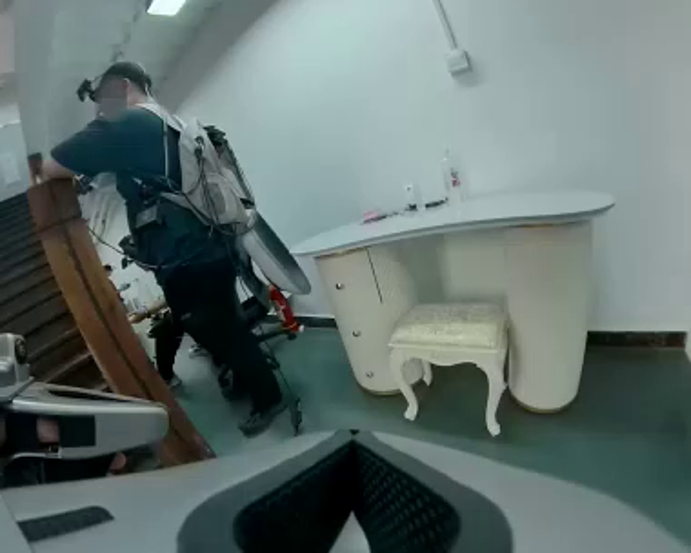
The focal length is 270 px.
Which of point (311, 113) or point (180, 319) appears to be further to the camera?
point (311, 113)

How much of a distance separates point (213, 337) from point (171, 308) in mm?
210

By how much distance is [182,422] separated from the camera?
94.1cm

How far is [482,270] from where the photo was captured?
1199 mm

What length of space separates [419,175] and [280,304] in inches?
56.49

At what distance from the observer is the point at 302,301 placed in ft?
7.127

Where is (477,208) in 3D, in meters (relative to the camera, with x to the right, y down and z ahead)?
(0.432, -0.231, 0.849)

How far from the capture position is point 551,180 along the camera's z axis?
88.7 cm

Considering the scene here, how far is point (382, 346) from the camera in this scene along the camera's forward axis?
3.588ft

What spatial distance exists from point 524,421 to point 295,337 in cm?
162.6

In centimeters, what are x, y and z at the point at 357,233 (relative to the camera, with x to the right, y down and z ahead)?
(4.4, -16.3, 103.9)

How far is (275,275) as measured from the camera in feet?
3.673

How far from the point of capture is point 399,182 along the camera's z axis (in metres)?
1.270

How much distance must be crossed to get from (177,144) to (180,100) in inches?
75.45

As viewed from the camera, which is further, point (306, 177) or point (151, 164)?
point (306, 177)

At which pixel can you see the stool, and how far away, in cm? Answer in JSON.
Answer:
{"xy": [453, 350], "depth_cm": 76.5}

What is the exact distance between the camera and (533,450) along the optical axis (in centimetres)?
69.4
